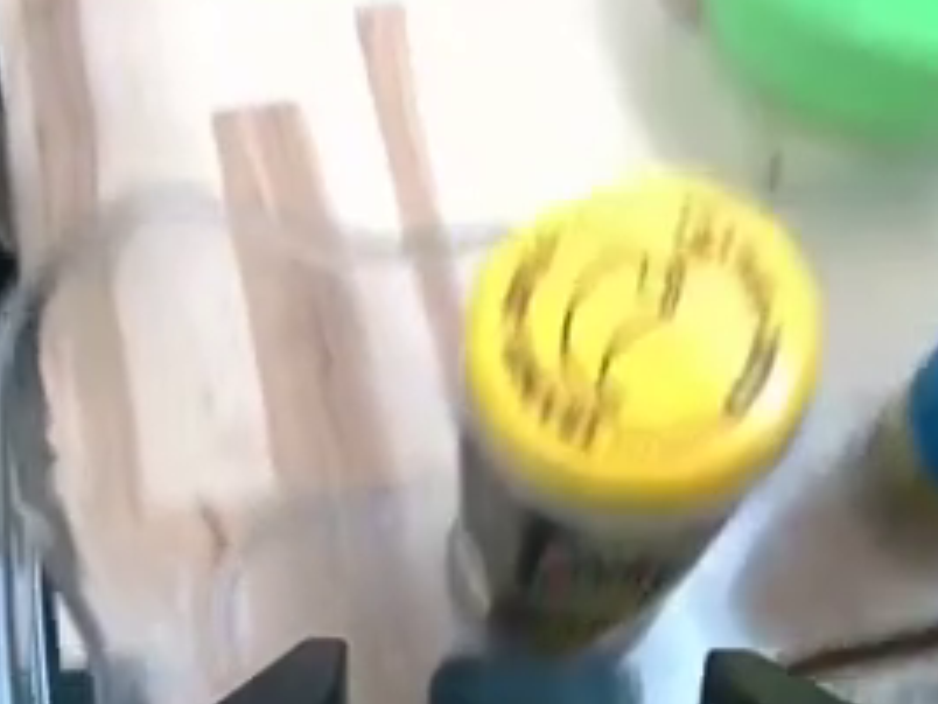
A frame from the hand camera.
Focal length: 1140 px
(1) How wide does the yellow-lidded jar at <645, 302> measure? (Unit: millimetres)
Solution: I'd say 44 mm.
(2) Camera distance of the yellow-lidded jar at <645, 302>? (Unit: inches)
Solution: Around 6.0 in.
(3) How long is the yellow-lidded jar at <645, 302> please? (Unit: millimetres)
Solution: I'd put the yellow-lidded jar at <645, 302> at 72 mm.
